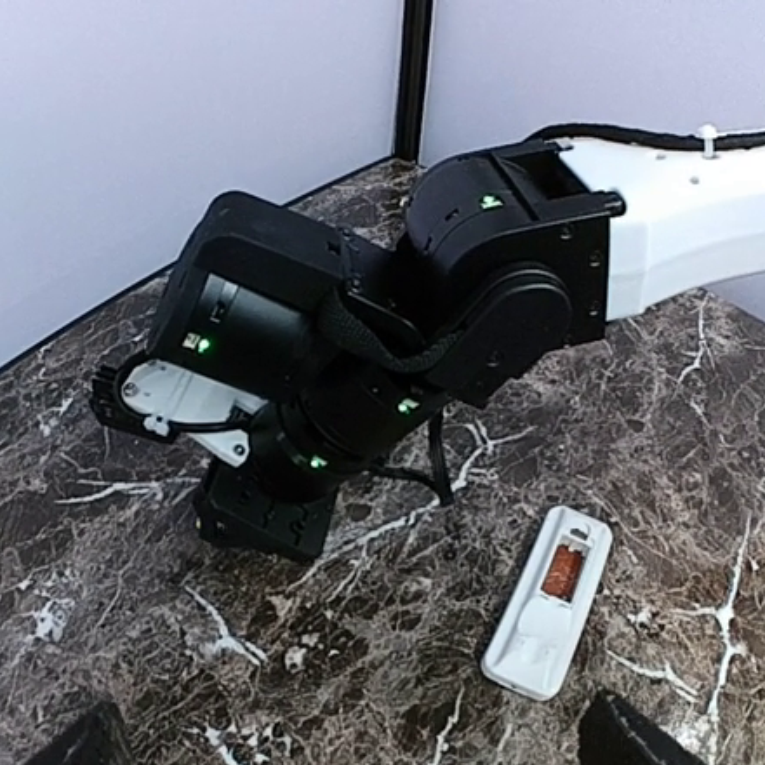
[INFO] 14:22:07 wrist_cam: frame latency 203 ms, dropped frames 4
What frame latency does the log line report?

203 ms

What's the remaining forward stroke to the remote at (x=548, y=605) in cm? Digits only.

19.4

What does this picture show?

A black and white robot arm reaches over a dark marble-patterned surface where a white handheld device lies.

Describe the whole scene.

A robot arm with black joints, a white link and small green lights extends in from the right over a brown and grey marble-patterned surface. A slim white object with an open compartment lies on the surface near the arm. Pale panels stand behind, meeting at a dark vertical strip, and dark gripper tips show at the bottom edge.

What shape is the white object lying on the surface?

A long rectangle with rounded corners

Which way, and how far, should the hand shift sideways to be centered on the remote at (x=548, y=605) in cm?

11.8 right

